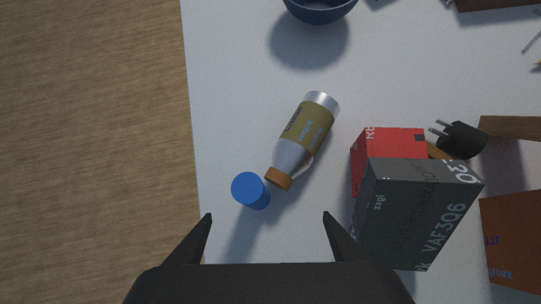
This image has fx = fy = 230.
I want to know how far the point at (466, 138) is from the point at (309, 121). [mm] 161 mm
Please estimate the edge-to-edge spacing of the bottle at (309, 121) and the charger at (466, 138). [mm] 101 mm
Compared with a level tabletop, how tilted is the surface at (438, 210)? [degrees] 53 degrees
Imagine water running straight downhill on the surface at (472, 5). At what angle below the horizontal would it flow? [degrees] 90 degrees
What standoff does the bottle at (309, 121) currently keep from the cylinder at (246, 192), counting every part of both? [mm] 7 mm
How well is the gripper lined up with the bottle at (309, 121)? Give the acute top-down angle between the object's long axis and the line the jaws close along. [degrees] 59 degrees
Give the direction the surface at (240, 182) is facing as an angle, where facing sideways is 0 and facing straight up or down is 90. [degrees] 90 degrees
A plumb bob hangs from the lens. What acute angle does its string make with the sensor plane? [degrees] 71 degrees
